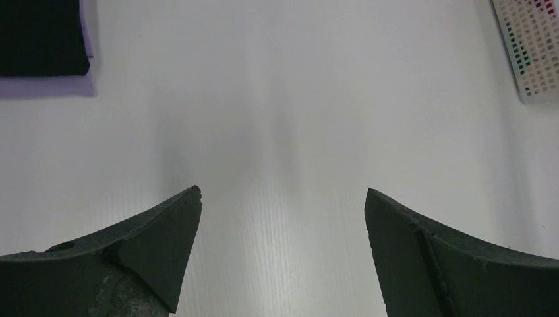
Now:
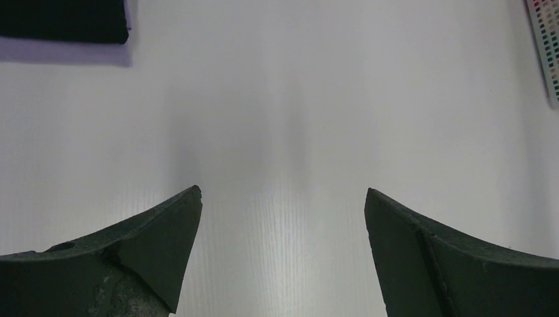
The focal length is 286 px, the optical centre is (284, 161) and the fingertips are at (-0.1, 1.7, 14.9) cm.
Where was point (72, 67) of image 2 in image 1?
[31, 101]
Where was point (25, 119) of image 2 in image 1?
out of view
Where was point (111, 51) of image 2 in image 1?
[73, 82]
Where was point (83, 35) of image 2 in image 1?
[39, 70]
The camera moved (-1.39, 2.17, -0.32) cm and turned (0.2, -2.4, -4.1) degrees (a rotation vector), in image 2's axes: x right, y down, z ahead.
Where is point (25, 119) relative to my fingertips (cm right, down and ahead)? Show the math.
In image 1: out of view, so can't triangulate
Depth ≈ 26.1 cm
Right of the camera ≈ -24.1 cm
Down from the camera ≈ -3.9 cm
From the fingertips = (right, down, depth) - fingertips = (-24.1, -3.9, 26.1) - (-0.1, 1.7, 14.9) = (-24.0, -5.6, 11.2) cm
Would closing now pinch that exact spot? no
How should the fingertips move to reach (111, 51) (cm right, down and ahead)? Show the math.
In image 1: (73, 82)
Lens distortion: small
Without the rotation = (73, 82) rotated by (-0.2, 2.4, 4.1) degrees = (97, 71)
Shift in y = 71 - 51 = 20 px
Pixels from centre = 71 - 161 = -90 px
Depth = (focal length × move down - pixels from centre × move ahead) / shift = (286 × 2.17 - (-90) × (-0.32)) / 20 = (620.62 - 28.8) / 20 = 591.82 / 20 = 29.6 cm
Right of the camera ≈ -18.2 cm
Down from the camera ≈ -11.5 cm
From the fingertips = (right, down, depth) - fingertips = (-18.2, -11.5, 29.6) - (-0.1, 1.7, 14.9) = (-18.1, -13.2, 14.7) cm
Would closing now pinch that exact spot? no
